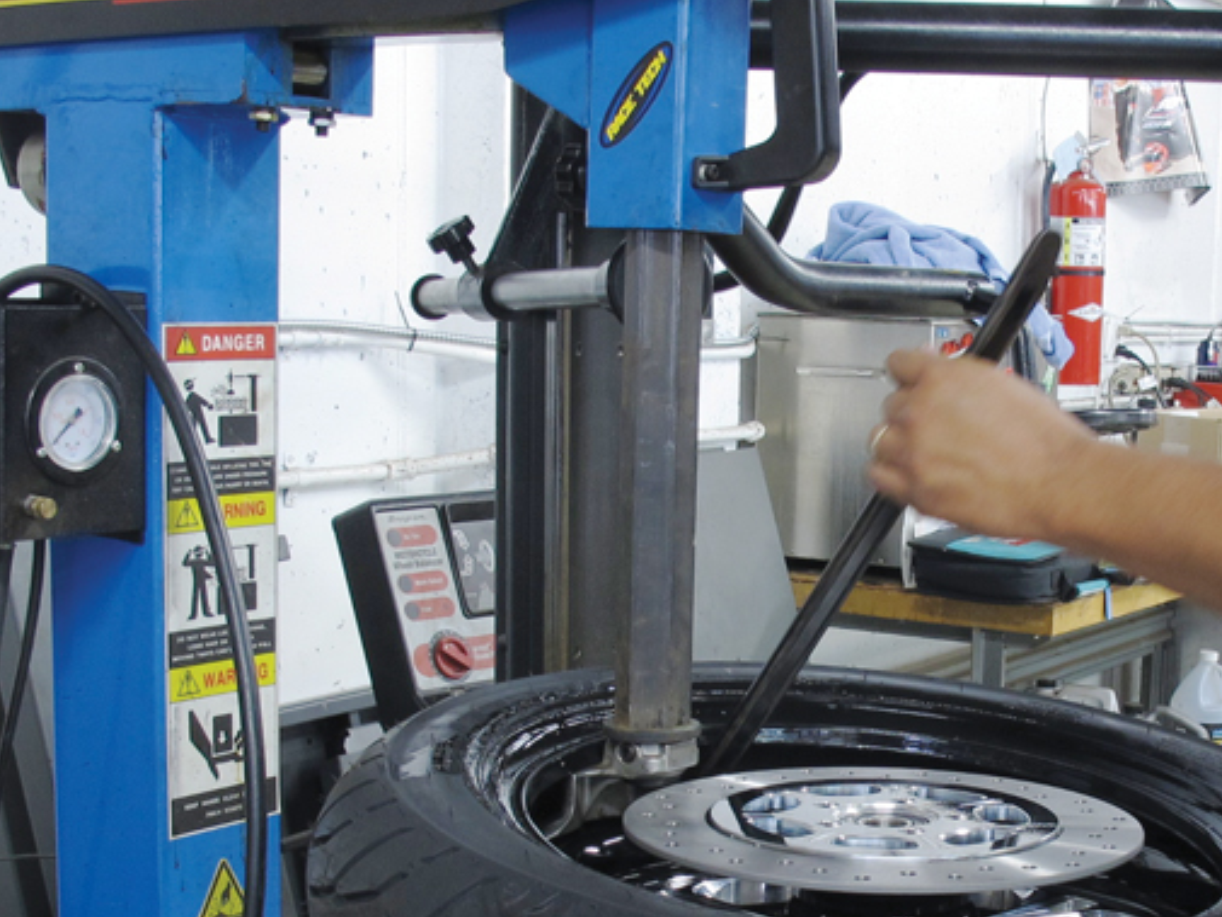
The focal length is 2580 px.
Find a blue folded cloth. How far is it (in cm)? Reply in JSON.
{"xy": [925, 252], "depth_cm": 317.6}
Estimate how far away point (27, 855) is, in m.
2.200
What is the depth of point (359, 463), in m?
2.695
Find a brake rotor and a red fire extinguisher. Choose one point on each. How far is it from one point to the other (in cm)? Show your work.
Brake rotor: pixel (884, 831), depth: about 174.0 cm
Red fire extinguisher: pixel (1080, 274), depth: about 394.9 cm
Offset in the image plane: about 81.8 cm
Depth offset = 394.9 - 174.0 = 220.9 cm
Distance = sqrt(offset in the image plane^2 + depth offset^2) = sqrt(81.8^2 + 220.9^2) = 235.6 cm
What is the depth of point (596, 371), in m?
2.225
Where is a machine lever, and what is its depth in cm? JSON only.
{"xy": [869, 528], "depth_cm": 171.7}
